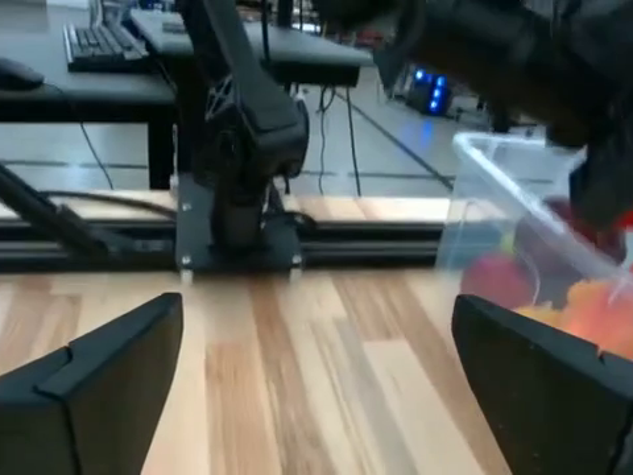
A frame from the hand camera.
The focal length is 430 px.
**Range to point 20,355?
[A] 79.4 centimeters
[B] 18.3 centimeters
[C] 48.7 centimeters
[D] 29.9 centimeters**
[D] 29.9 centimeters

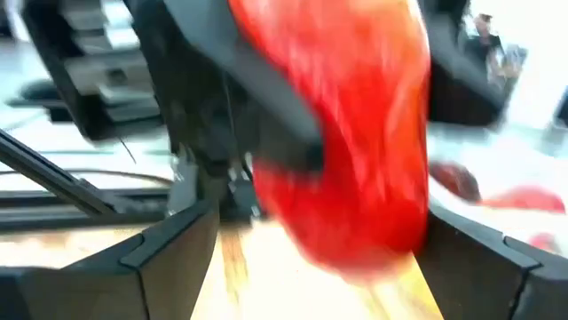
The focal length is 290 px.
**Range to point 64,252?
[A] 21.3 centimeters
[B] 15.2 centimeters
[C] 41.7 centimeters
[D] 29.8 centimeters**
[D] 29.8 centimeters

